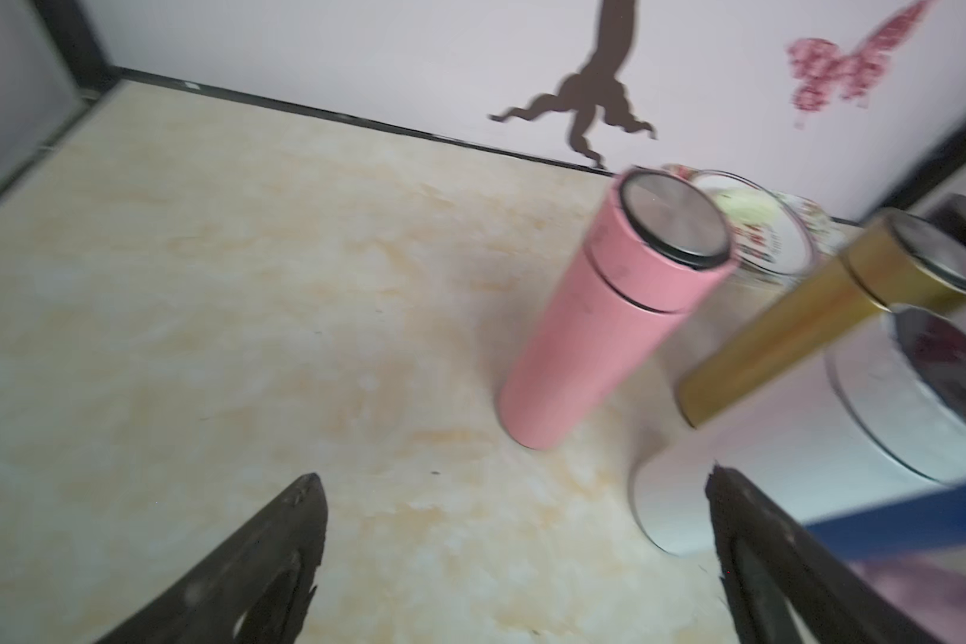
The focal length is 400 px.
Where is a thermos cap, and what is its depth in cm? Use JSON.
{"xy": [676, 218], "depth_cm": 17.3}
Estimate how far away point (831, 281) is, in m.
0.255
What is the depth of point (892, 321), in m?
0.167
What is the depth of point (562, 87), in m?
0.535
